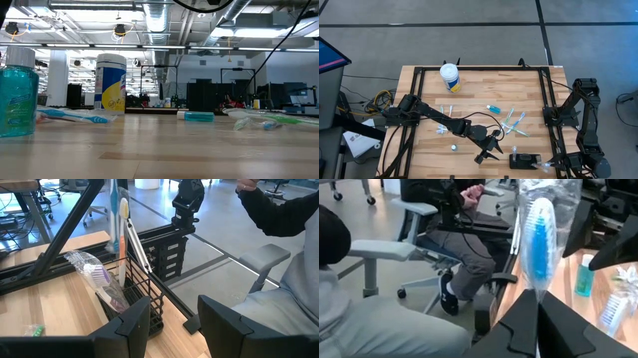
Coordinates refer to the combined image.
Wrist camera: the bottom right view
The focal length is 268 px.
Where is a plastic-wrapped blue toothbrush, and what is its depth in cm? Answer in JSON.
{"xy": [537, 246], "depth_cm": 10.2}
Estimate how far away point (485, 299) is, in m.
0.449
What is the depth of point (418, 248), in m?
1.633
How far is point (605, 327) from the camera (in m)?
0.233
